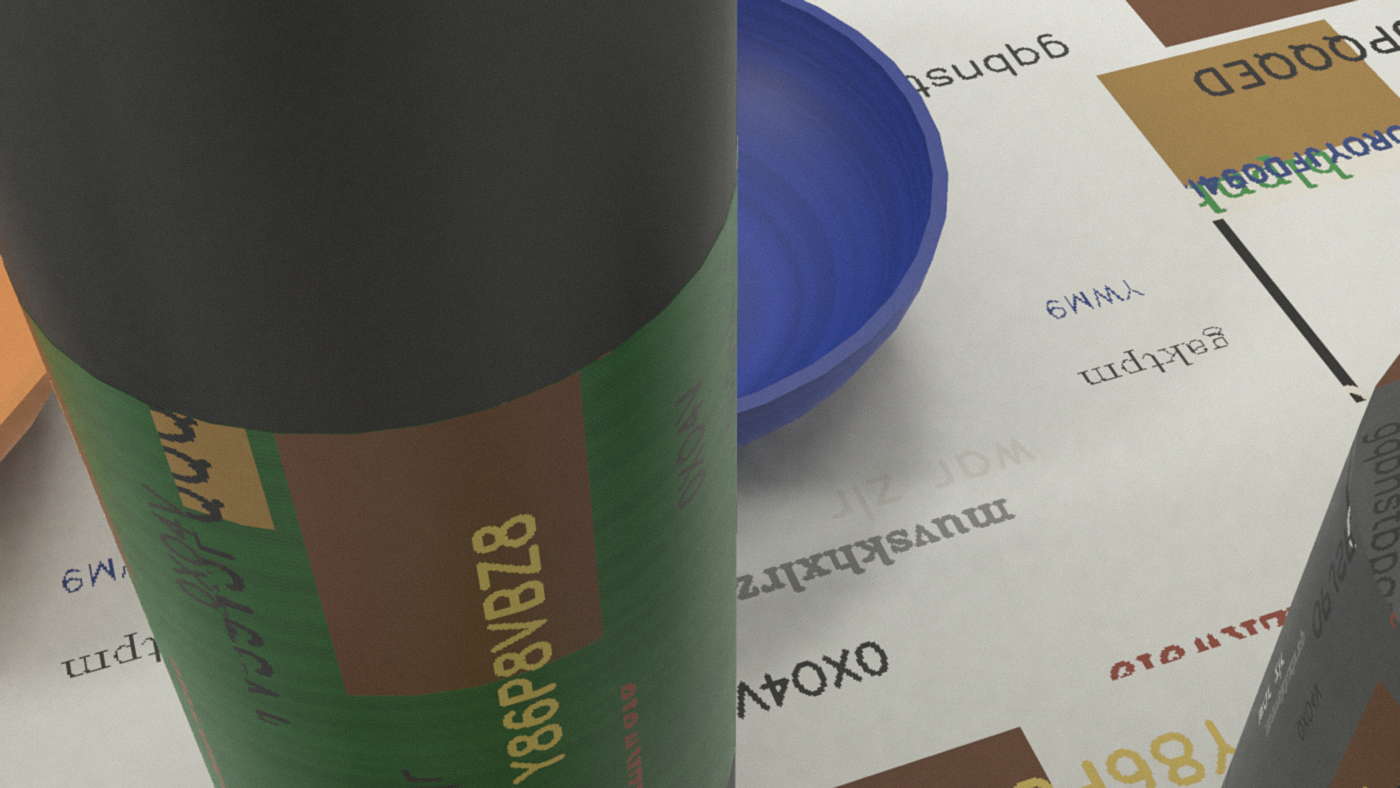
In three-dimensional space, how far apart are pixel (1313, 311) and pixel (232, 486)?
272 millimetres
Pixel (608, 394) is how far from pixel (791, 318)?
202 millimetres
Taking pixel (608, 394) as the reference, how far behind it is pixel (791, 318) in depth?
199 millimetres
